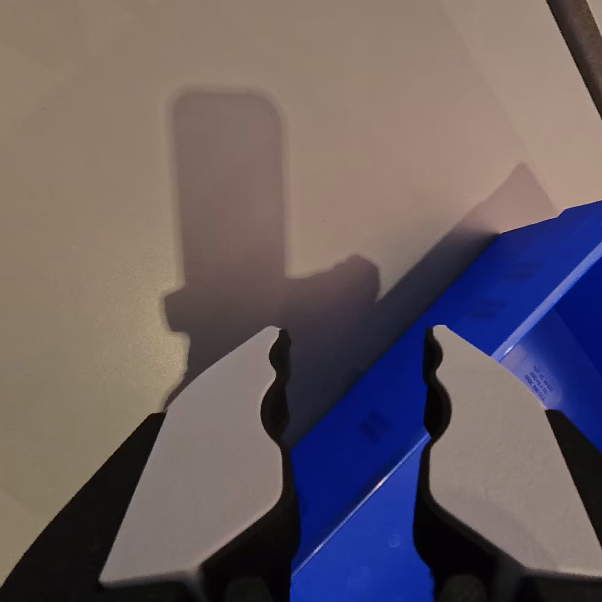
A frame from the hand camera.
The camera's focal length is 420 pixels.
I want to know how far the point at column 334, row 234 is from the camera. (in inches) 8.9
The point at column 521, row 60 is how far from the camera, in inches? 9.3
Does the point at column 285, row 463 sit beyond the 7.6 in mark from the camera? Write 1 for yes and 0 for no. 0
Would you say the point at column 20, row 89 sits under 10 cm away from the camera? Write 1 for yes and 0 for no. 0
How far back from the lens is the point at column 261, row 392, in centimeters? 10.0
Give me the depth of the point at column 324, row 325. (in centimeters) 22.9
